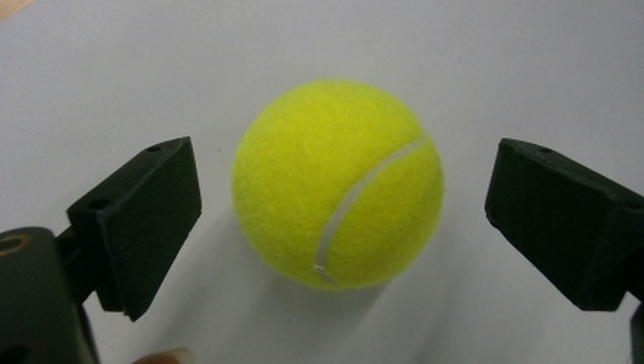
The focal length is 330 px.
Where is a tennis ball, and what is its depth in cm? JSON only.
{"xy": [339, 173], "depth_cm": 7.8}
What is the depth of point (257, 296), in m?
0.13
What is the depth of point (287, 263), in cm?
8.7
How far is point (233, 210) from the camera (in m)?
0.13
